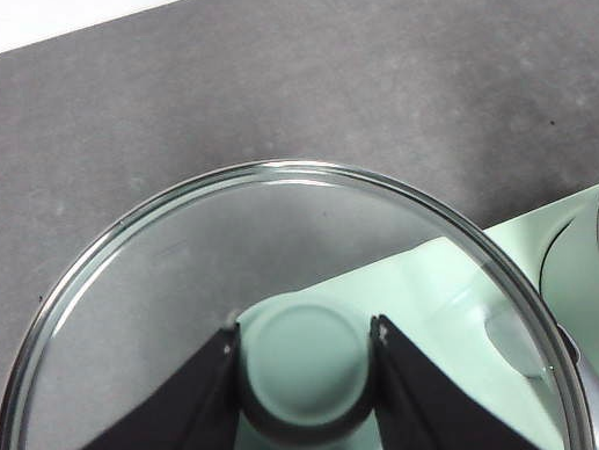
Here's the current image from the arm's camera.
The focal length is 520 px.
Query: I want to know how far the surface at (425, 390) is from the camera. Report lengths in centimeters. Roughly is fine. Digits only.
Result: 9
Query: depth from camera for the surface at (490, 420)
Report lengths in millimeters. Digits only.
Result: 79
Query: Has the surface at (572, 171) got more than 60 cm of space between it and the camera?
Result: no
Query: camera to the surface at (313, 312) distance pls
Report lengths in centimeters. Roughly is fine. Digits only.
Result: 11
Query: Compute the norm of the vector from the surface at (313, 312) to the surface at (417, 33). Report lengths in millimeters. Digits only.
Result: 480
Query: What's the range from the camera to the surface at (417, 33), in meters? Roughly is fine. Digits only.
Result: 0.52
